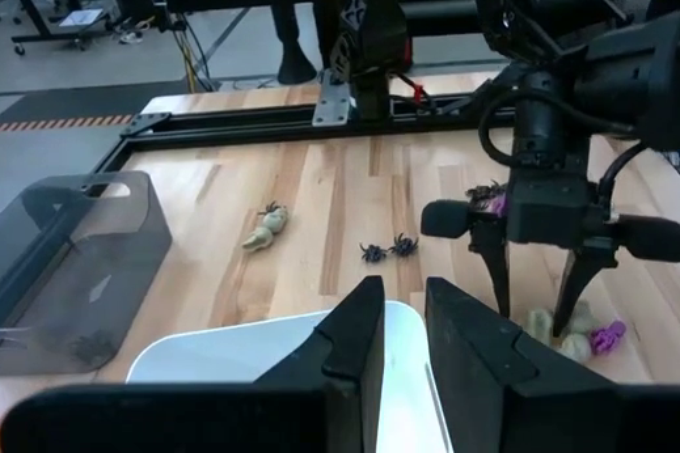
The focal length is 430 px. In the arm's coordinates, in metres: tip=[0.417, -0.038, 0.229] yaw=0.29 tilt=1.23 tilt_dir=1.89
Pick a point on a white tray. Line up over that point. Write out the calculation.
White tray: at (215, 355)
Where the gripper would land: below the picture
Error right in the picture ≈ -0.134 m
Error up in the picture ≈ 0.100 m
Picture right, in the arm's axes = (cos(yaw), sin(yaw)) = (cos(0.29), sin(0.29)) = (0.958, 0.286)
Picture up, in the arm's axes = (-sin(yaw), cos(yaw)) = (-0.286, 0.958)
Move = error right × picture right + error up × picture up = -0.134 × (0.958, 0.286) + 0.100 × (-0.286, 0.958) = (-0.157, 0.057) m
Target = tip + move = (0.417, -0.038) + (-0.157, 0.057) = (0.260, 0.019) m
Distance to move = √((-0.157)² + 0.057²) = 0.167 m
Lined up before moving (within 0.02 m)? 0.167 ≥ 0.02, so no
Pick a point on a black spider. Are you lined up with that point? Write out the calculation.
Black spider: at (372, 252)
Where the gripper would land: below the picture
Error right in the picture ≈ -0.022 m
Error up in the picture ≈ 0.245 m
Picture right, in the arm's axes = (cos(yaw), sin(yaw)) = (cos(0.29), sin(0.29)) = (0.958, 0.286)
Picture up, in the arm's axes = (-sin(yaw), cos(yaw)) = (-0.286, 0.958)
Move = error right × picture right + error up × picture up = -0.022 × (0.958, 0.286) + 0.245 × (-0.286, 0.958) = (-0.091, 0.228) m
Target = tip + move = (0.417, -0.038) + (-0.091, 0.228) = (0.326, 0.190) m
Distance to move = √((-0.091)² + 0.228²) = 0.245 m
Lined up (within 0.02 m)? 0.245 ≥ 0.02, so no
